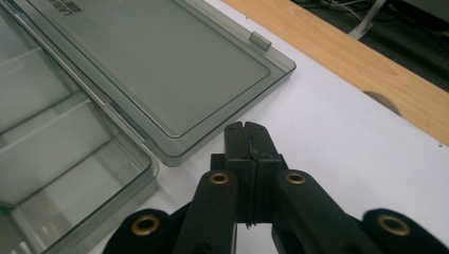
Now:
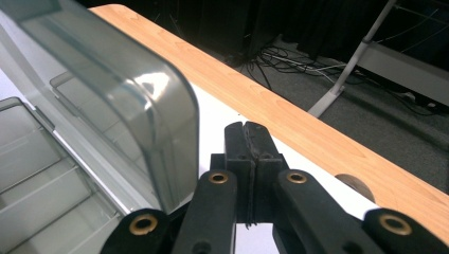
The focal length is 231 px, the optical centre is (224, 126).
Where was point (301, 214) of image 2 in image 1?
on the gripper
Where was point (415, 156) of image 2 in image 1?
hidden
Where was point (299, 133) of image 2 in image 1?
[318, 46]
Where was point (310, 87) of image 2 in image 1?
[333, 24]
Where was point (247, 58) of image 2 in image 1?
out of view
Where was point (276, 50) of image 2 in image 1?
out of view
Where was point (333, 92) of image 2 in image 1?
[358, 30]
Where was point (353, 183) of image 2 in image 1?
[378, 101]
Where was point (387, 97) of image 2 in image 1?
[421, 37]
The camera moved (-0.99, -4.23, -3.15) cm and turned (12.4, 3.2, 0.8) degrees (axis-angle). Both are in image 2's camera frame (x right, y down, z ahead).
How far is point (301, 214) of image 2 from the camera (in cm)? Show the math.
In image 1: it moves with the camera, so can't triangulate
Depth ~ 5.5 cm
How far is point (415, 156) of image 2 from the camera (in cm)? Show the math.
In image 1: hidden, so can't triangulate
Depth ~ 127.3 cm
